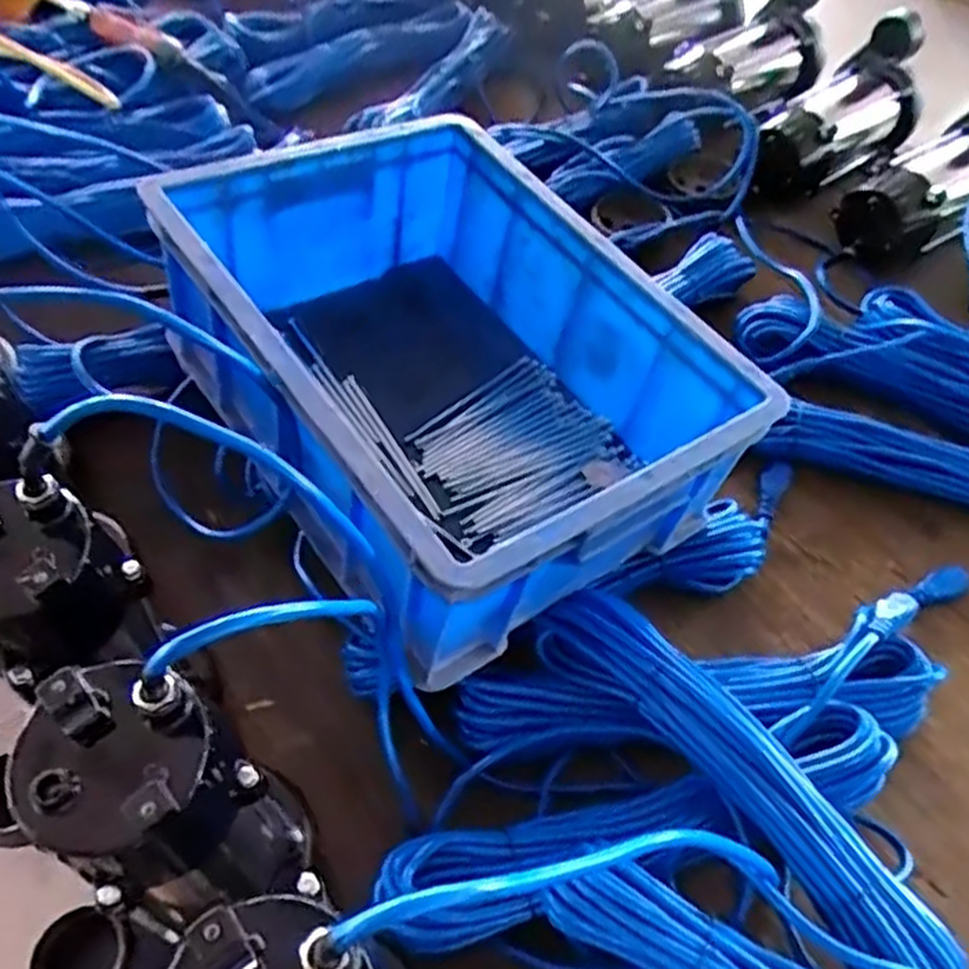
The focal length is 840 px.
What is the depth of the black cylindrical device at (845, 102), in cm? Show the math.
Edges: (754, 189), (924, 38)
Physical size ≈ 27.8 cm
Size in pixels = √((924 - 754)² + (189 - 38)²) = 227 px
Distance = focal length · physical size / size in pixels = 840 · 27.8 / 227 = 102.9 cm
